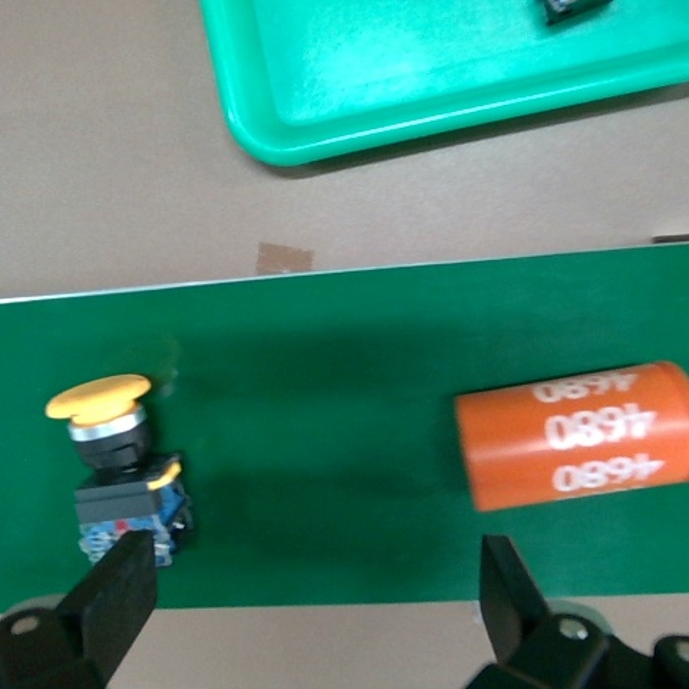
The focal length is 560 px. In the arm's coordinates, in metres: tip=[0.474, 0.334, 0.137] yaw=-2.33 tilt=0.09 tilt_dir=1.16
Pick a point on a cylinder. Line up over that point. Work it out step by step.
Cylinder: pixel (583, 431)
Going straight down, the gripper lands at: (347, 461)
Error right in the picture ≈ 0.090 m
Error up in the picture ≈ 0.022 m
Picture right, in the arm's axes = (cos(yaw), sin(yaw)) = (cos(-2.33), sin(-2.33)) = (-0.688, -0.725)
Picture up, in the arm's axes = (-sin(yaw), cos(yaw)) = (0.725, -0.688)
Move = error right · picture right + error up · picture up = 0.090 · (-0.688, -0.725) + 0.022 · (0.725, -0.688) = (-0.046, -0.080) m
Target = tip + move = (0.474, 0.334) + (-0.046, -0.080) = (0.428, 0.254) m
Length of the move = √((-0.046)² + (-0.080)²) = 0.092 m
Lined up to begin with (within 0.02 m)? 0.092 ≥ 0.02, so no
